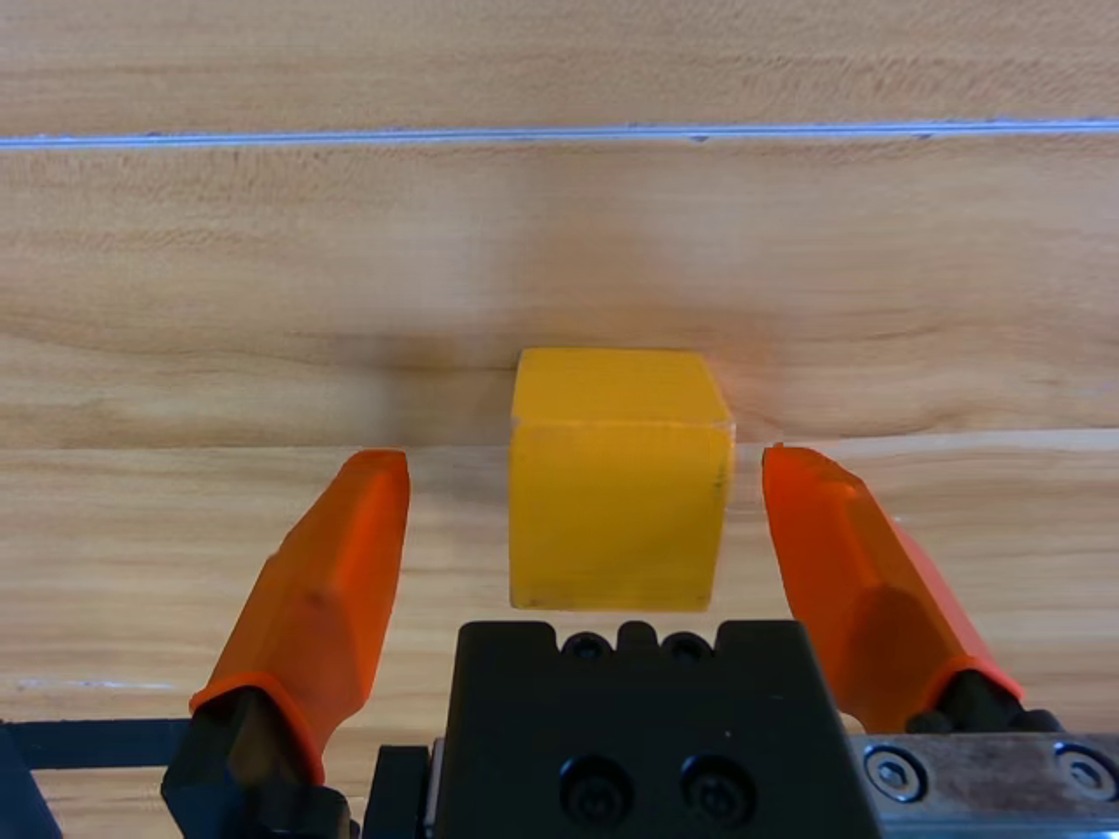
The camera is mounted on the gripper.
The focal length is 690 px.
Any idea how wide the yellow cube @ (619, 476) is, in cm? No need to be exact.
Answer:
The yellow cube @ (619, 476): about 4 cm.
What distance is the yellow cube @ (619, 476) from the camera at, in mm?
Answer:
Approximately 116 mm.
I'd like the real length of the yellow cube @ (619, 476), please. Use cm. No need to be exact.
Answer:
5 cm, roughly.
